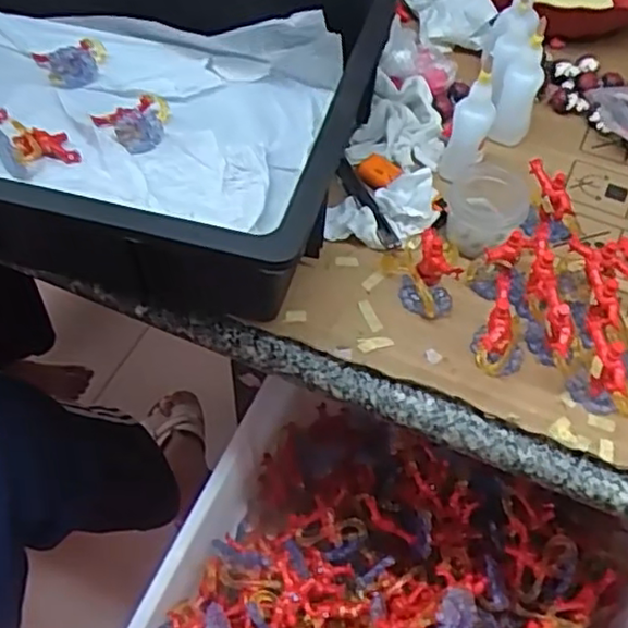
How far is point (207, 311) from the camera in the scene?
0.52 meters

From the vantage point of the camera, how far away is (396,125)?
61.1 centimetres

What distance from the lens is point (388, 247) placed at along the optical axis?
1.774ft

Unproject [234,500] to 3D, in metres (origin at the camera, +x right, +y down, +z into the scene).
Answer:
(-0.068, 0.160, 0.643)

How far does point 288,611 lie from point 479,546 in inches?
6.51

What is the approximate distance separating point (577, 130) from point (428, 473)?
1.060ft

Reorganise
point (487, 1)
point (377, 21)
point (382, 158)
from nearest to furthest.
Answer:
point (377, 21) < point (382, 158) < point (487, 1)

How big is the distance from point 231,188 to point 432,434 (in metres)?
0.24

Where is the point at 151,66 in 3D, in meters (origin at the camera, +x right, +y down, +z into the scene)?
(-0.148, -0.226, 0.680)

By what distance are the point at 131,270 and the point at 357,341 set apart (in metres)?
0.15

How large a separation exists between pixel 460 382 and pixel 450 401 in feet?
0.05

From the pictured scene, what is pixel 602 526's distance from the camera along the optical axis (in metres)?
0.65

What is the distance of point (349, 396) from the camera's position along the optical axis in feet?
1.59

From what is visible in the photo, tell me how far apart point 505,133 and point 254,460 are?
13.98 inches

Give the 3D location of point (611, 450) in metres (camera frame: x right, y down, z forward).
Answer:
(0.177, 0.081, 0.444)

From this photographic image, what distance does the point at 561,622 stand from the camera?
55.6 cm

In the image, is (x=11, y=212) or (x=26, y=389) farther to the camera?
(x=26, y=389)

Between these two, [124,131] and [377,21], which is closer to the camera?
[377,21]

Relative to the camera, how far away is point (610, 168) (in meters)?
0.61

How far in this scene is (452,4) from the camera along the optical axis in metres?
0.71

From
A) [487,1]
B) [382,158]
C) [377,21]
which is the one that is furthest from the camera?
[487,1]

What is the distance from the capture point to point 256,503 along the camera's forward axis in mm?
684

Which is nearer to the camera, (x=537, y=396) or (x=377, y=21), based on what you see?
(x=537, y=396)
